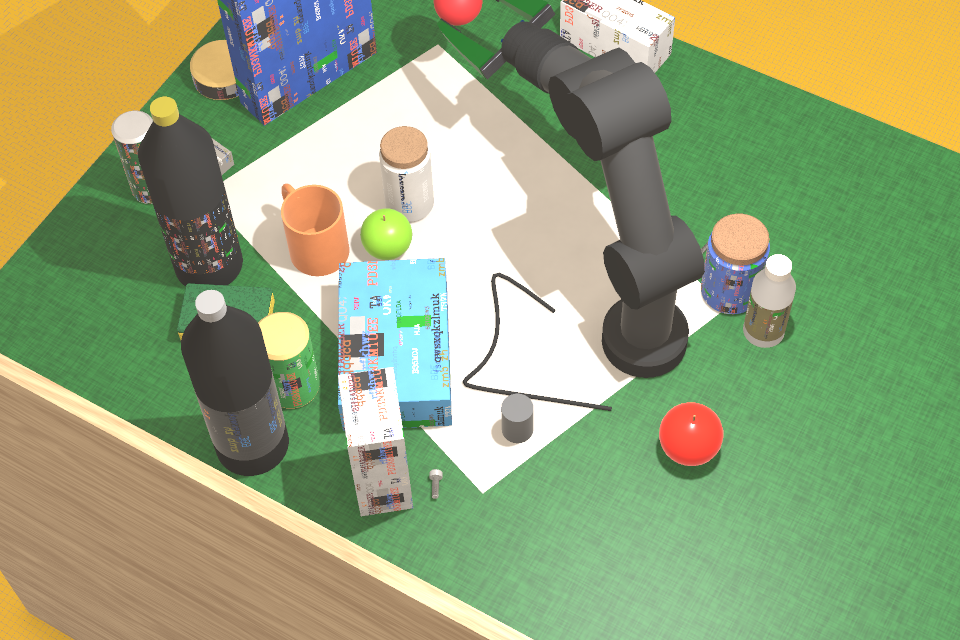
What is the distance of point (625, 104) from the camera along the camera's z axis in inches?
67.96

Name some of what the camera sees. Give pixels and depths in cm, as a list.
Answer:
- bolt (435, 481): 190.7 cm

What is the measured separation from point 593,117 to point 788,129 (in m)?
0.555

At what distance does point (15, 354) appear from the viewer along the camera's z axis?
2025mm

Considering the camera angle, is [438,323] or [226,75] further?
[226,75]

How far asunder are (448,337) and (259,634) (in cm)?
42.0

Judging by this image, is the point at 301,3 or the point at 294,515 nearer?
the point at 294,515

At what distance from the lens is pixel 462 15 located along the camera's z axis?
6.761 ft

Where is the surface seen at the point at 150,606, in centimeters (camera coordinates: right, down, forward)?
(-42.8, 37.2, 212.3)

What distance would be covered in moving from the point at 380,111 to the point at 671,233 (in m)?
0.556

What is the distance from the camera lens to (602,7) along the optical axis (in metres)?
2.209

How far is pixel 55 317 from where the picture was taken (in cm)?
205.3

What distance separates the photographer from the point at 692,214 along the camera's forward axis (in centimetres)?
211.5

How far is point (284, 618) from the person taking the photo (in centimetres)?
182.8

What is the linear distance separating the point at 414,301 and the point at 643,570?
0.423 m

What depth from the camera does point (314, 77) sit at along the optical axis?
2.214 metres

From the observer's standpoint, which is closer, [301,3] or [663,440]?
[663,440]

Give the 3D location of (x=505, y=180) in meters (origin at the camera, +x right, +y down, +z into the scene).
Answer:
(0.034, -0.184, 2.151)
